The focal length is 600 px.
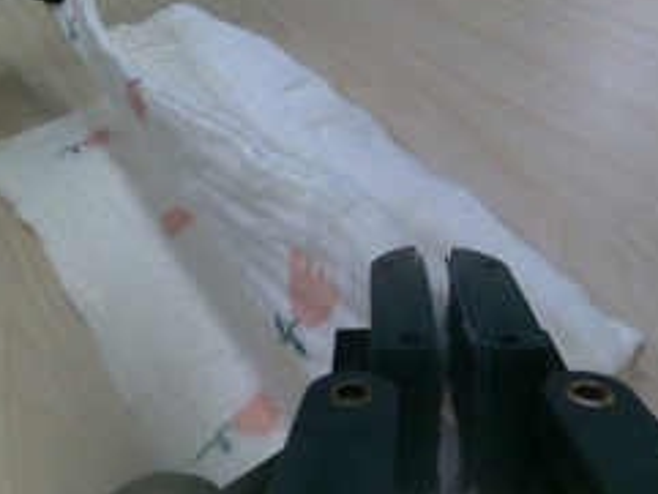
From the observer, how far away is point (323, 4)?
0.357m

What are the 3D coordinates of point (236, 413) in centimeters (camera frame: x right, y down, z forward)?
(-2.7, 4.9, 17.8)

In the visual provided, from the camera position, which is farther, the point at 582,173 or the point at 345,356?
the point at 582,173

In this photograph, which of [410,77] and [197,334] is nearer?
[197,334]

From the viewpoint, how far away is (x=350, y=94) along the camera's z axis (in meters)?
0.285

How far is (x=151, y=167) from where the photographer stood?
0.278 meters

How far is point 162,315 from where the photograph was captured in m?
0.214

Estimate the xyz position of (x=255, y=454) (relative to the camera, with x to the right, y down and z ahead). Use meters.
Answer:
(-0.020, 0.058, 0.166)

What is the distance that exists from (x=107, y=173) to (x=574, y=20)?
0.236 metres

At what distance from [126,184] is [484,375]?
0.233 metres

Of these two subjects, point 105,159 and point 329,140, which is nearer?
point 329,140

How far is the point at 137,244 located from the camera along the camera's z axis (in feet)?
0.801

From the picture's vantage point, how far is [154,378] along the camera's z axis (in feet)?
0.649

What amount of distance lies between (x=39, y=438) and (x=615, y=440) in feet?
0.617

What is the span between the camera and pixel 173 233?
241 millimetres

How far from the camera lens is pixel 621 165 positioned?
0.698ft

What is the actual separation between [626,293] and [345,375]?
137mm

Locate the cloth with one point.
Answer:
(225,192)
